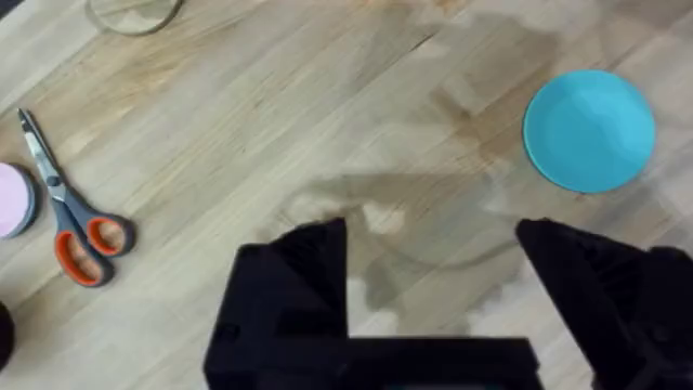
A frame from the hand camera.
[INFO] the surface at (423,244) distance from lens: 38.0 cm
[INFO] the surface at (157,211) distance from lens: 40.7 cm
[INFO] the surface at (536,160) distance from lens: 36.7 cm
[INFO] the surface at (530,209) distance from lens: 37.3 cm
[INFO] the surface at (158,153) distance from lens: 41.1 cm
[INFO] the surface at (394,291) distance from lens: 38.0 cm
